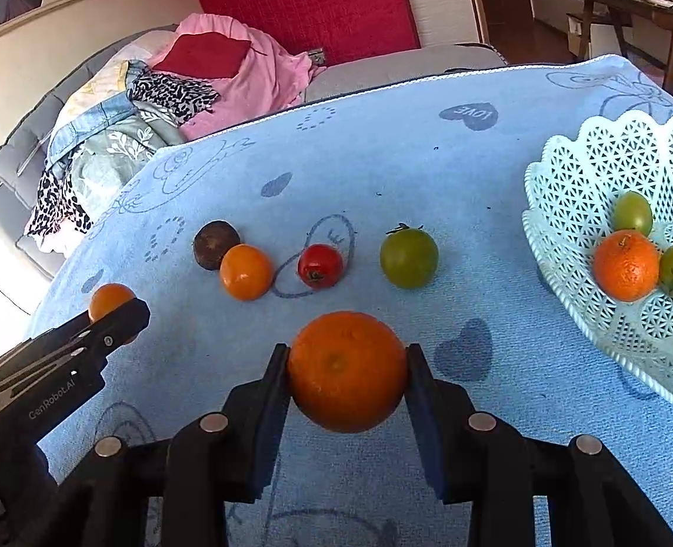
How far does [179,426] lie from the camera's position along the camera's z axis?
0.194m

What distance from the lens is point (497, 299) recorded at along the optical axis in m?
0.189

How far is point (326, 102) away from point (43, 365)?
506 millimetres

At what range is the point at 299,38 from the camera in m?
2.609

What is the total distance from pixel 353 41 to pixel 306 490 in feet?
10.262

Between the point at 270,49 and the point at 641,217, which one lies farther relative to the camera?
the point at 270,49

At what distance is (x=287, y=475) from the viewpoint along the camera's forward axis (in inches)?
6.25

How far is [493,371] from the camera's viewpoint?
0.163 meters

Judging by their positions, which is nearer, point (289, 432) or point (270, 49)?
point (289, 432)

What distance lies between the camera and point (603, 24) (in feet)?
5.086

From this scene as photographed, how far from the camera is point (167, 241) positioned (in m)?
0.343

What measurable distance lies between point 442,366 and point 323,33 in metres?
3.128

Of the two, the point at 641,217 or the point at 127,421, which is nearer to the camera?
the point at 641,217

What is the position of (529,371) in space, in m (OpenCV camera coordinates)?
(0.094, 0.049, 0.155)

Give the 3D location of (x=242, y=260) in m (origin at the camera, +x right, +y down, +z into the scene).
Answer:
(-0.064, -0.009, 0.240)

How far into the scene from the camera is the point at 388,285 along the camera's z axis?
22.3 cm

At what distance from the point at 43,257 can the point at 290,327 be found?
66.86 inches

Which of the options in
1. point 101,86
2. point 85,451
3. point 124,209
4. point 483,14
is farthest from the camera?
point 483,14

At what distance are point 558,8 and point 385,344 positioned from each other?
4.669 meters

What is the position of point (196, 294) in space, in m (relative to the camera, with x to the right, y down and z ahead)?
(-0.111, 0.017, 0.272)

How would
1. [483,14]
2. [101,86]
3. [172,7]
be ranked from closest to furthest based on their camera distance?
[101,86] → [172,7] → [483,14]

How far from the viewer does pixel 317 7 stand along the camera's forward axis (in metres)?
2.390

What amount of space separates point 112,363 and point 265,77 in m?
1.697
